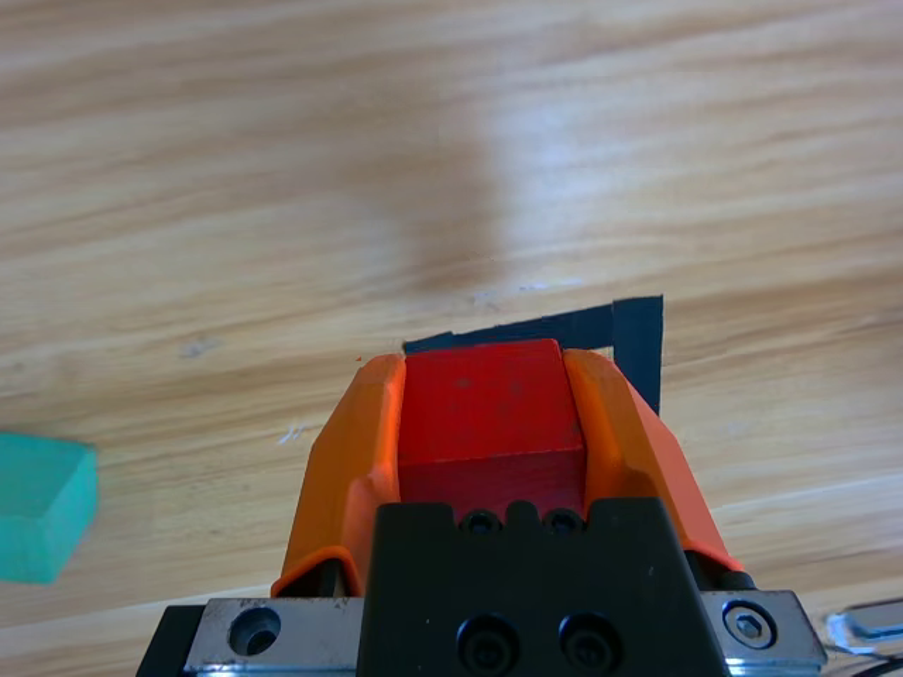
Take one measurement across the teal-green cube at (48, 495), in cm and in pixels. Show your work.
Real span ~ 5.7 cm
Opposite edges: (48, 439), (48, 583)
Apparent span = 583 - 439 = 144 px
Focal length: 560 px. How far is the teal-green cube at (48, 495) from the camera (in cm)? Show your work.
Depth = focal length * real span / apparent span = 560 * 5.7 / 144 = 22.2 cm
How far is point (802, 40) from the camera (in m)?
0.17
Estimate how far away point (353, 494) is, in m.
0.10
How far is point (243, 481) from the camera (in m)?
0.25
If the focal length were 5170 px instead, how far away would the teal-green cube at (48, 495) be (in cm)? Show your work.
Depth = focal length * real span / apparent span = 5170 * 5.7 / 144 = 204.6 cm
